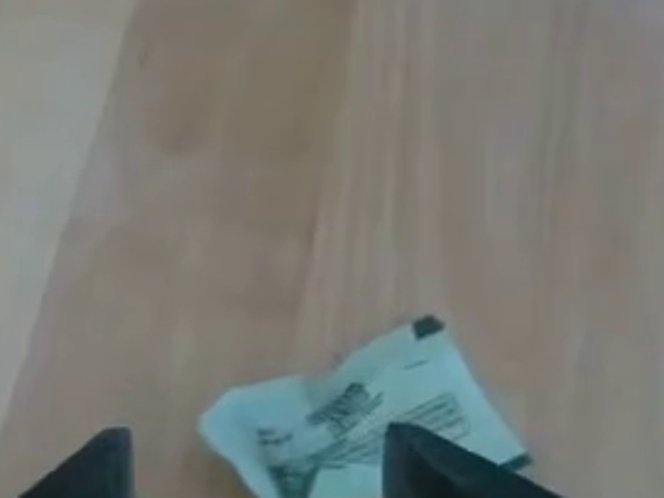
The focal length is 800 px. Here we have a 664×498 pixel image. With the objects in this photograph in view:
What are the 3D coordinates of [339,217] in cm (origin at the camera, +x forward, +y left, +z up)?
(16.4, -0.1, 0.6)

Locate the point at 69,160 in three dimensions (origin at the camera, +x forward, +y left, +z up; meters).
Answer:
(0.153, 0.052, 0.018)

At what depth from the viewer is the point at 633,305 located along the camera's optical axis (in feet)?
0.568

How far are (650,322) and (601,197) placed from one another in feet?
0.094

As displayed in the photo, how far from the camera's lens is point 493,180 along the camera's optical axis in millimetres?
178

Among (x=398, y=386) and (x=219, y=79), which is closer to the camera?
(x=398, y=386)

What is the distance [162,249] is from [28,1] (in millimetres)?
65

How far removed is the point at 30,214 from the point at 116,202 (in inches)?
0.66

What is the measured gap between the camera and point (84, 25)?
16.8 centimetres

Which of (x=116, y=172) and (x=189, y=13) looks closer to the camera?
(x=116, y=172)

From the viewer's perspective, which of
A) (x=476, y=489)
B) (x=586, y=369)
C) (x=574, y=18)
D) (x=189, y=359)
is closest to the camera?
(x=476, y=489)

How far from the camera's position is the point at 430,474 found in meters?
0.091

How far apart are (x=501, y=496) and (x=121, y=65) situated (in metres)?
0.121

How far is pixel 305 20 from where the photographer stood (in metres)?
0.183

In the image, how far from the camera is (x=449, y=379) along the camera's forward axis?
15.2 centimetres

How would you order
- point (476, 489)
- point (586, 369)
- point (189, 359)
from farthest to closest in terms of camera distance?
point (586, 369) → point (189, 359) → point (476, 489)

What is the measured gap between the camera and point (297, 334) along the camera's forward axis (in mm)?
150

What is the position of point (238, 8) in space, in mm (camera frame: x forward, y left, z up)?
(180, 21, 53)

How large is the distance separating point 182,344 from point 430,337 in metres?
0.047

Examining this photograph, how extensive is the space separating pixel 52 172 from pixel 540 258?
0.327 feet

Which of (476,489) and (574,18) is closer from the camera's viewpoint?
(476,489)

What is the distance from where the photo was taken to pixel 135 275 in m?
0.146

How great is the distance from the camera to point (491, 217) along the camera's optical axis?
0.569 feet
